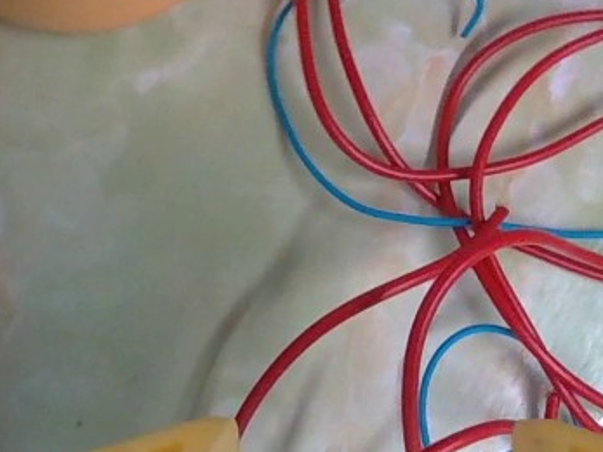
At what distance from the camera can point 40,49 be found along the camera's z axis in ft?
0.57

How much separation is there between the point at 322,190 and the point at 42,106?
0.236ft

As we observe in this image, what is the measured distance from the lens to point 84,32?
0.17m

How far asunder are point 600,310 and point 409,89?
0.253 feet

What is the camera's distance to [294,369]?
169 mm

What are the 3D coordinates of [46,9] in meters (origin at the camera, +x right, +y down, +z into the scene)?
(-0.054, -0.046, 0.148)

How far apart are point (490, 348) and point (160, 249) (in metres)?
0.09

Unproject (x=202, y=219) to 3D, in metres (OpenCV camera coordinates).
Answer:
(-0.024, -0.002, 0.172)

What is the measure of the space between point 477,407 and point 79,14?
5.21 inches

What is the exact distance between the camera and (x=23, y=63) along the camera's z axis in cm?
17.4

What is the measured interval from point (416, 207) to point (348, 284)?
26mm

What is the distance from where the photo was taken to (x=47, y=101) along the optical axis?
173mm

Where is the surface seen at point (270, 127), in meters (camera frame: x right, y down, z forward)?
(-0.008, -0.025, 0.175)

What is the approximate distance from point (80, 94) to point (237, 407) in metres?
0.09

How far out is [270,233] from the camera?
17.2cm

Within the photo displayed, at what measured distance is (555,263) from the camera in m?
0.17

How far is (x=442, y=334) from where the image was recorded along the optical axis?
17.1cm

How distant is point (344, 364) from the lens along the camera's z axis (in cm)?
17.0
